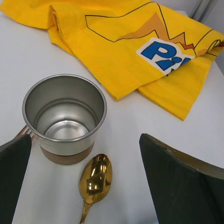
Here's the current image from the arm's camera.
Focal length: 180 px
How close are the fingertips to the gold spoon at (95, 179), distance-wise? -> approximately 0.061 m
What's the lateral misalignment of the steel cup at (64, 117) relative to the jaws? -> left 0.029 m
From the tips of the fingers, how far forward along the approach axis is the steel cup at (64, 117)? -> approximately 0.071 m
